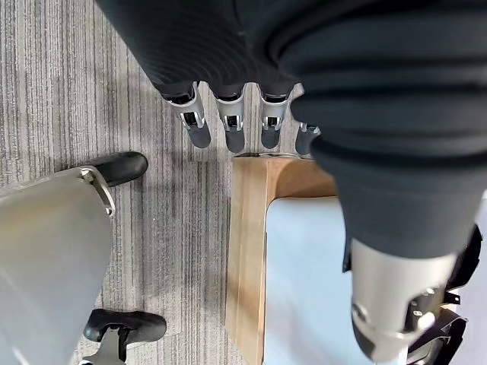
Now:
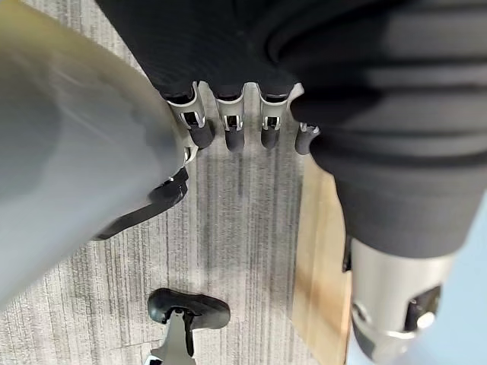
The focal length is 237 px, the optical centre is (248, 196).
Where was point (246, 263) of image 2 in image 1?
[180, 278]
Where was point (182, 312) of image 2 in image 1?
[117, 328]
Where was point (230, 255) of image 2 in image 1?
[165, 273]
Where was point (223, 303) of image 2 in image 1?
[159, 316]
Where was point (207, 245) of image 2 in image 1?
[142, 265]
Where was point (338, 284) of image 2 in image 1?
[255, 288]
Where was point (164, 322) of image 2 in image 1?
[99, 340]
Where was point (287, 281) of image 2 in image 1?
[219, 291]
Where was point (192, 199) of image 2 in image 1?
[126, 224]
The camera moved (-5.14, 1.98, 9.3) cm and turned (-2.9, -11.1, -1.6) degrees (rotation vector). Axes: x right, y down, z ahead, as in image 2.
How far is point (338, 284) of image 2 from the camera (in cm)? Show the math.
Match in image 1: (255, 288)
Lens distortion: small
With the camera's turn undone = (255, 288) rotated by (2.9, 11.1, 1.6) degrees = (299, 277)
Disparity in x = 299 - 338 = -39 px
Pixels from centre = 299 - 248 = 51 px
Depth = (focal length * move right - pixels from centre * move ahead) / disparity = (237 * (-5.14) - 51 * 9.3) / (-39) = (-1218.18 - 474.3) / (-39) = -1692.48 / (-39) = 43.4 cm
